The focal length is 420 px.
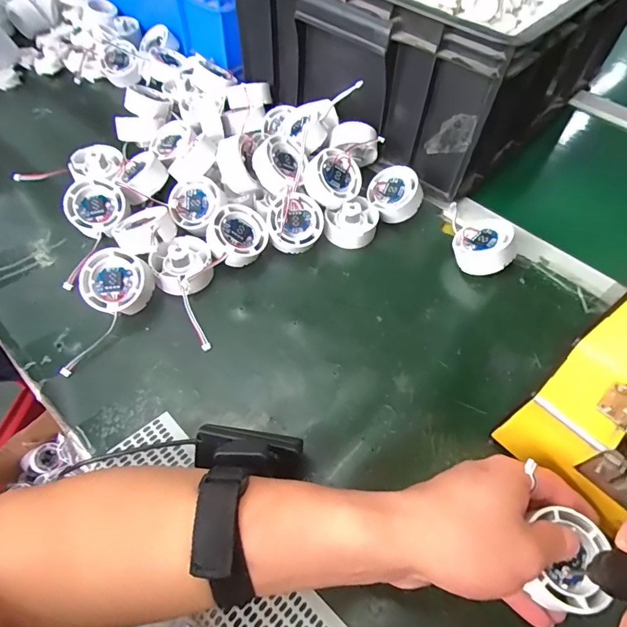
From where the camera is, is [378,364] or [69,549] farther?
[378,364]

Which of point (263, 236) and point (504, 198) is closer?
point (263, 236)

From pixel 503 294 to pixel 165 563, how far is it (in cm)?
35.0

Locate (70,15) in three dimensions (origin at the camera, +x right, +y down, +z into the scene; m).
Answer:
(-0.379, -0.466, 0.661)

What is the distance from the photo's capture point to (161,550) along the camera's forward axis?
208mm

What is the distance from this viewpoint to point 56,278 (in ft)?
1.323

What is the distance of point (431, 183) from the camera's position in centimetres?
47.6

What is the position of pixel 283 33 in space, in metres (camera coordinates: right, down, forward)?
(-0.036, -0.329, 0.496)

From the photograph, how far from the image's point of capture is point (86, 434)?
0.313 meters

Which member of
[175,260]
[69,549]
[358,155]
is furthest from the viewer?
[358,155]

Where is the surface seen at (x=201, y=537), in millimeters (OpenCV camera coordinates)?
(-57, 114, 215)

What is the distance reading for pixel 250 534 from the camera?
0.217 metres

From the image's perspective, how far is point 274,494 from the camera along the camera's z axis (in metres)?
0.226

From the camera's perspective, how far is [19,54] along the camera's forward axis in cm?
60.6

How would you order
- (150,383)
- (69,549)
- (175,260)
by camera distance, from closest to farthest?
(69,549) < (150,383) < (175,260)

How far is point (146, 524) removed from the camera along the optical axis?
214mm

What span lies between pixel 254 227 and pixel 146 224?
9.8 cm

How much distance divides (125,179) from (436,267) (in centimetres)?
33.5

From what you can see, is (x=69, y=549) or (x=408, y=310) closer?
(x=69, y=549)

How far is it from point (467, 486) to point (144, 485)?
17.7cm

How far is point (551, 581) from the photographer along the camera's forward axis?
0.792 ft

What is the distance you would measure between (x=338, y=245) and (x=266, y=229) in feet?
0.246

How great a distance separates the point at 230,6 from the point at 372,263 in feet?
1.201
